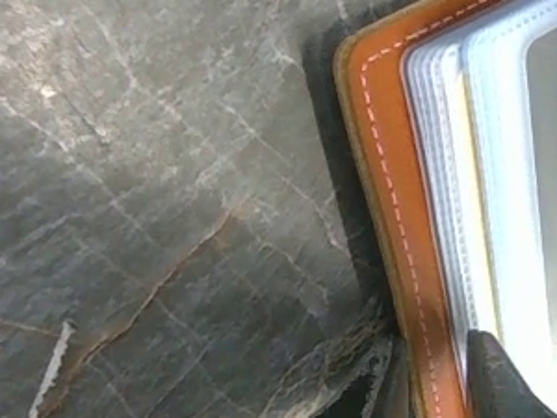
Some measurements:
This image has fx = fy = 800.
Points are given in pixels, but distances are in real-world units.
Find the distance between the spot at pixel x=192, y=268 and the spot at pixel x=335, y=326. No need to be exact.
0.03 m
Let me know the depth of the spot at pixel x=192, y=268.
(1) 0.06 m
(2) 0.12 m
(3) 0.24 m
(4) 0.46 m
(2) 0.12 m
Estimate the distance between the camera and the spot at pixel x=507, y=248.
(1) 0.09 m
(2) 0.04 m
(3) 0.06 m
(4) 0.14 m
(4) 0.14 m
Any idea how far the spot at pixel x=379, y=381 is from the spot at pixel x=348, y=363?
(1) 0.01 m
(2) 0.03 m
(2) 0.03 m
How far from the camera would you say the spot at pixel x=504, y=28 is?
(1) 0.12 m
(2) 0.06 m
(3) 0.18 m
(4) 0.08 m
(1) 0.12 m
